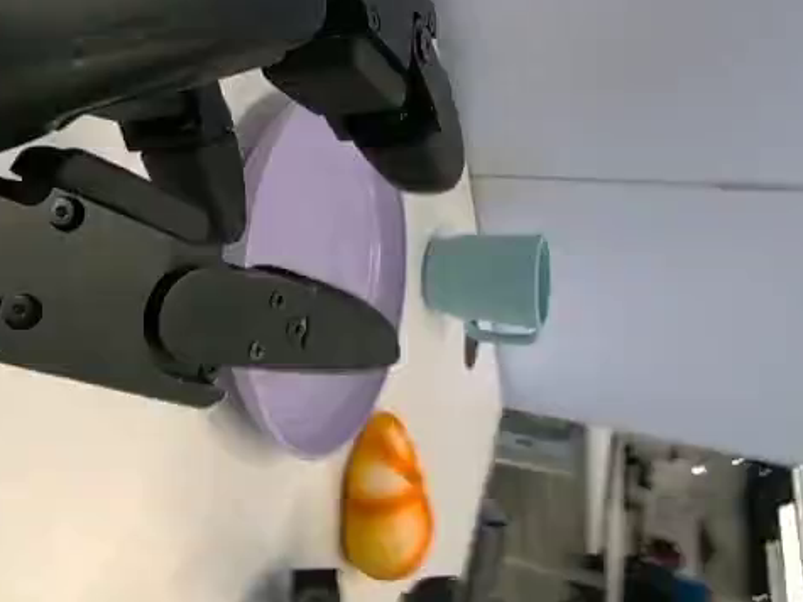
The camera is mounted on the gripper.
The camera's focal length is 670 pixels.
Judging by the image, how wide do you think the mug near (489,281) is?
11.2 cm
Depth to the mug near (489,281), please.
55.0 cm
